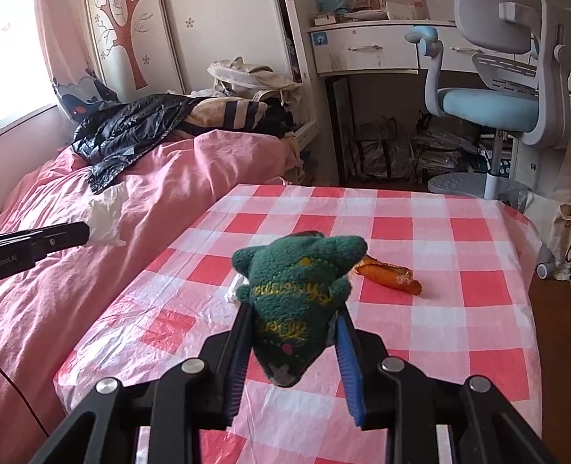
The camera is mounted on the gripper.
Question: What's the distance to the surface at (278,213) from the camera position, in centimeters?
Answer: Roughly 47.0 cm.

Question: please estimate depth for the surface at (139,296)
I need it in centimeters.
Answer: Roughly 35.4 cm.

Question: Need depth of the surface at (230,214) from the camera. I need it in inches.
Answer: Roughly 19.6 in.

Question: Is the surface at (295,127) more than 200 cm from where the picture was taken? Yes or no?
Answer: No.

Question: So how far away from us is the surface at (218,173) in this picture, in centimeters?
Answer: Roughly 60.0 cm.

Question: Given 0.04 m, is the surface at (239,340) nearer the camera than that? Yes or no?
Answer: No.

